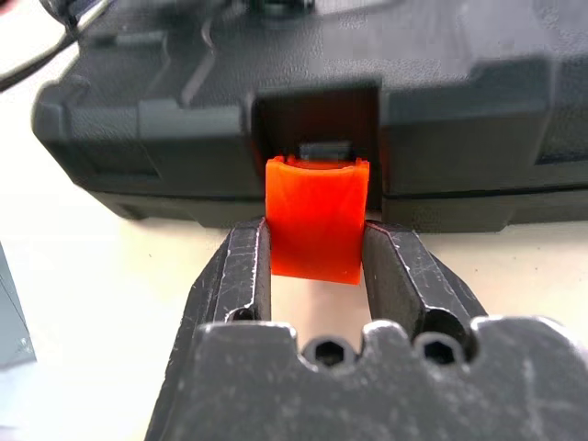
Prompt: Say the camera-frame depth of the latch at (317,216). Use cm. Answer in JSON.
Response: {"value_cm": 9.9}

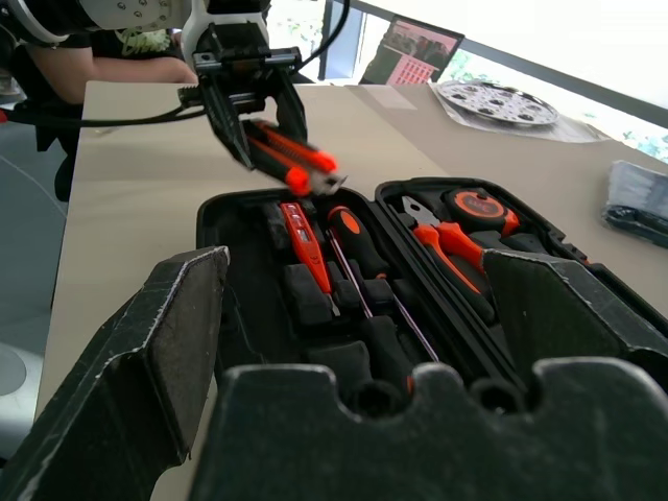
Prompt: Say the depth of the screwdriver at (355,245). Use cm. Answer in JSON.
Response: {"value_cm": 30.8}

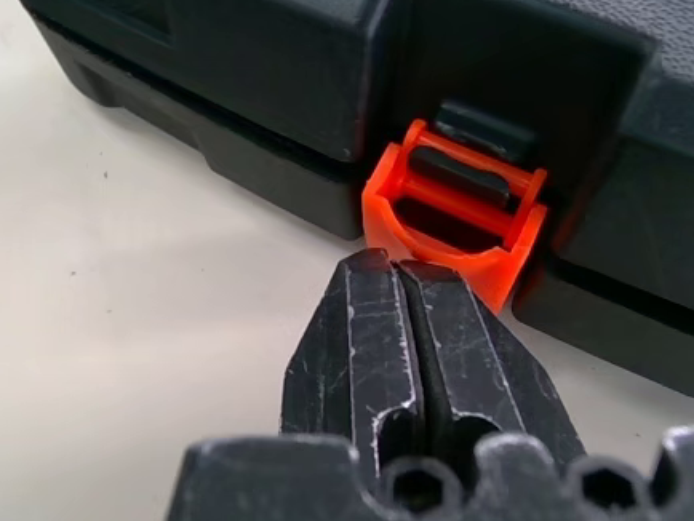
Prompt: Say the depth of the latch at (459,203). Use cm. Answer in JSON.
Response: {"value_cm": 10.4}

